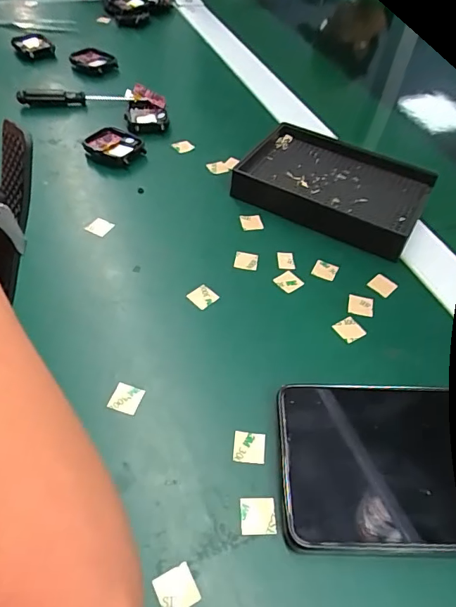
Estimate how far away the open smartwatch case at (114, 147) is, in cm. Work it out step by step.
Edges: (84, 139), (144, 155)
Actual span ~ 5.2 cm
Span in the image = sqrt((144 - 84)**2 + (155 - 139)**2) = 62 px
Focal length ~ 450 px
Distance from the camera = focal length * actual span / span in the image = 450 * 5.2 / 62 = 37.7 cm
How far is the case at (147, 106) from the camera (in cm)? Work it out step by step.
Edges: (138, 83), (138, 134)
Actual span ~ 4.6 cm
Span in the image = 134 - 83 = 51 px
Distance from the camera = focal length * actual span / span in the image = 450 * 4.6 / 51 = 40.6 cm
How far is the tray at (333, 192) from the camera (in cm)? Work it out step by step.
Edges: (249, 153), (419, 219)
Actual span ~ 14.3 cm
Span in the image = sqrt((419 - 249)**2 + (219 - 153)**2) = 182 px
Distance from the camera = focal length * actual span / span in the image = 450 * 14.3 / 182 = 35.4 cm
